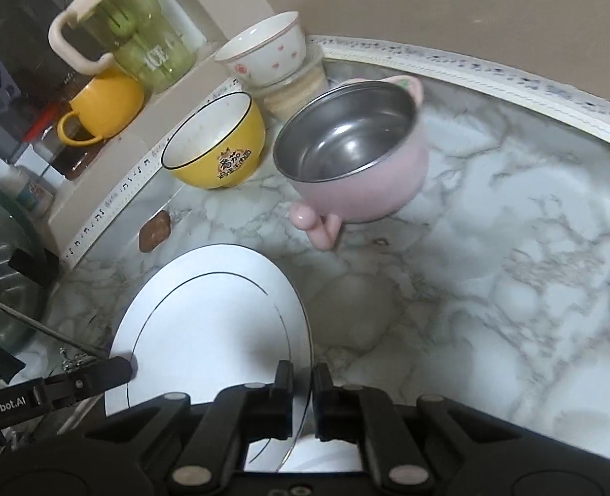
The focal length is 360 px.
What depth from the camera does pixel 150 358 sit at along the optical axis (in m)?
0.194

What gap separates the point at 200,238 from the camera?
40.7cm

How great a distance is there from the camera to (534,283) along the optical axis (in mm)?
211

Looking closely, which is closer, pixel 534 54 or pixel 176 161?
pixel 534 54

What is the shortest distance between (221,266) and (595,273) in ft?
0.796

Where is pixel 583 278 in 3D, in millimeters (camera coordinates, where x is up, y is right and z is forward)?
(-15, 187, 194)

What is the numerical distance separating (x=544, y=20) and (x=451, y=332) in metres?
0.226

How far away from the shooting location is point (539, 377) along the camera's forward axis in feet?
0.583

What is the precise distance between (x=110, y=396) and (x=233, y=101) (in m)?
0.368

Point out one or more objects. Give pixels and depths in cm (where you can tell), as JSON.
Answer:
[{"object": "yellow bowl", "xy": [216, 145]}, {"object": "pink bowl", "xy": [359, 179], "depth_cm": 24.3}]

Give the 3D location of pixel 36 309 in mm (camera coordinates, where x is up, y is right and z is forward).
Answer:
(-78, -382, 413)

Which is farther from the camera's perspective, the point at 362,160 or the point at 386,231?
the point at 362,160

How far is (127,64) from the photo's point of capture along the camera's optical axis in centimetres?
39.5

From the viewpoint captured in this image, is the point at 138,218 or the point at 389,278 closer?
the point at 389,278

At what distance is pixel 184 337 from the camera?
19.3 centimetres

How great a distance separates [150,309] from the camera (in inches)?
8.17

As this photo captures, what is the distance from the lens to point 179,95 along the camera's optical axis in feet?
1.435

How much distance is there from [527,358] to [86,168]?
52.8 centimetres
